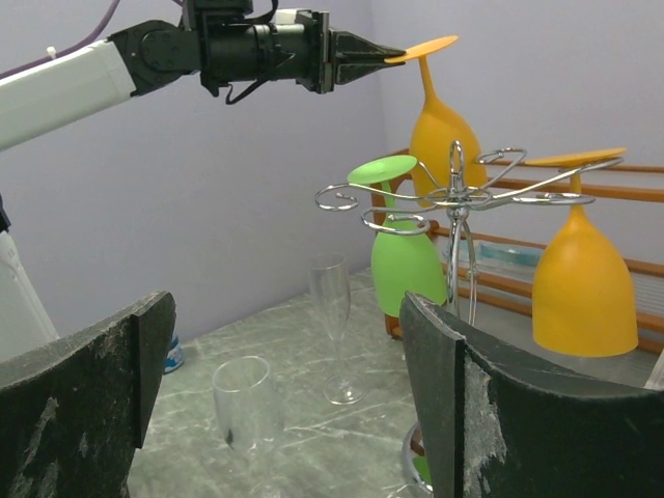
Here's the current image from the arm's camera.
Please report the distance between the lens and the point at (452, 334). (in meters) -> 0.101
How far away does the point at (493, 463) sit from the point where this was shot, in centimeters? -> 7.8
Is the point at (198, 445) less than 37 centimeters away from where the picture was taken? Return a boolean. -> false
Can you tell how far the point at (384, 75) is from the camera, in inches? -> 38.2
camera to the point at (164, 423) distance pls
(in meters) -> 0.650
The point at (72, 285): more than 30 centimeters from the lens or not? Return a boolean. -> true
